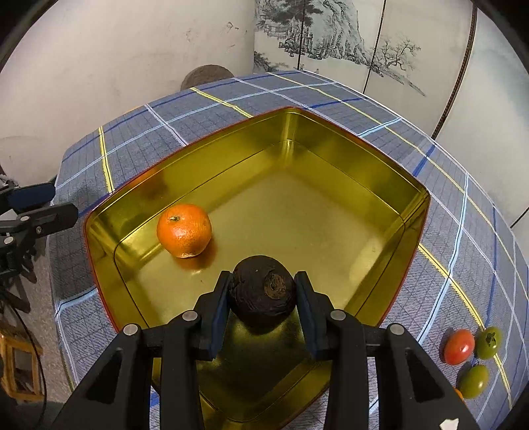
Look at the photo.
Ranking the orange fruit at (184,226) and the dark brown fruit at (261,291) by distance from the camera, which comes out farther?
orange fruit

